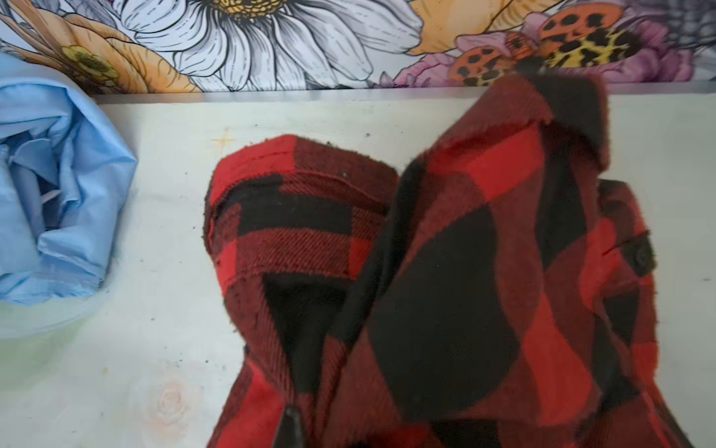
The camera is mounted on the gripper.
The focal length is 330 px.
Looking through the camera, the spot at (527, 68) is about 349 millimetres away.
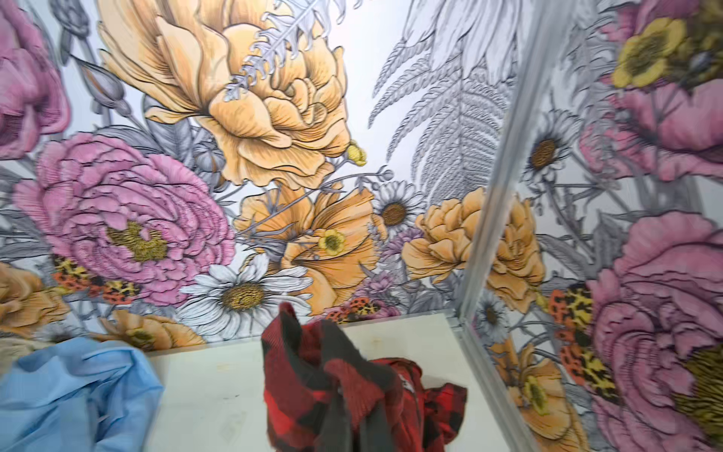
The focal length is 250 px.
Looking through the camera, the spot at (462, 16) is about 352 millimetres away.
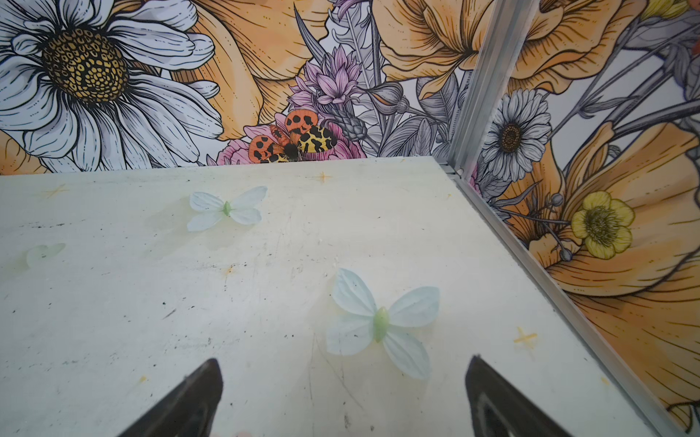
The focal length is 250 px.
Looking through the camera, the spot at (453, 167) is about 473 millimetres away.
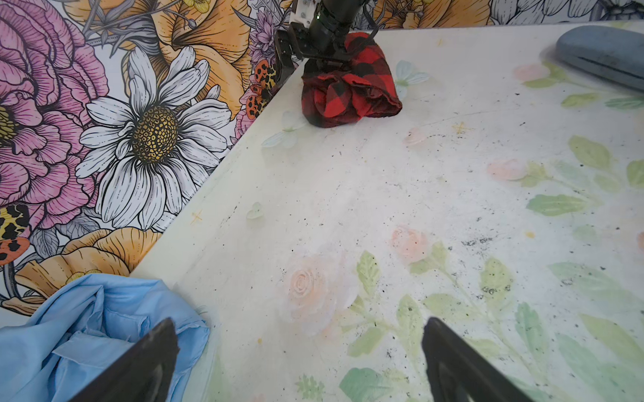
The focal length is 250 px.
Looking through the camera, the spot at (566, 126) is about 358 millimetres away.
